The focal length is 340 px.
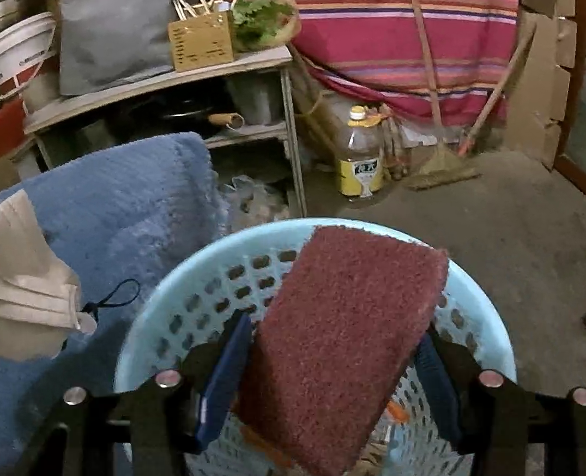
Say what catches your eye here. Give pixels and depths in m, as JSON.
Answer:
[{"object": "basket", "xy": [152, 342], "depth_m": 0.211}]

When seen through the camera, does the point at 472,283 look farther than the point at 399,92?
No

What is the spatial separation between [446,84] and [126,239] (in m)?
1.264

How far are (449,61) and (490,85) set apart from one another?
235 millimetres

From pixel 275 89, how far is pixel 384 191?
0.572 metres

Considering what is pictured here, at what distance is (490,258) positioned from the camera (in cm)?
86.5

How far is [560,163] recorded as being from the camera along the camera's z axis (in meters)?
1.101

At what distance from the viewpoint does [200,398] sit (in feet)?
0.241

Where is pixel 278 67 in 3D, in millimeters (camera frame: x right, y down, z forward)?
(-40, -381, 687)

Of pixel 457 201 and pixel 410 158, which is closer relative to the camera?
pixel 457 201

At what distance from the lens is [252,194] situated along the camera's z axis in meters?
1.006

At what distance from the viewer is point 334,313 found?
0.345 ft

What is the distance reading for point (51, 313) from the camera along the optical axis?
5.41 inches

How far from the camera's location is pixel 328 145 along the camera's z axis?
1.081 meters

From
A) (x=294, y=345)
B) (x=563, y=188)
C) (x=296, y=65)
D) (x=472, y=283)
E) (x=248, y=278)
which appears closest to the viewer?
(x=294, y=345)

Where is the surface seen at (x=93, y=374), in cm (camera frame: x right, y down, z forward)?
(-13.5, 9.1, 18.2)

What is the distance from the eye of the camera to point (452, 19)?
957mm

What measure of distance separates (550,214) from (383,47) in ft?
2.849
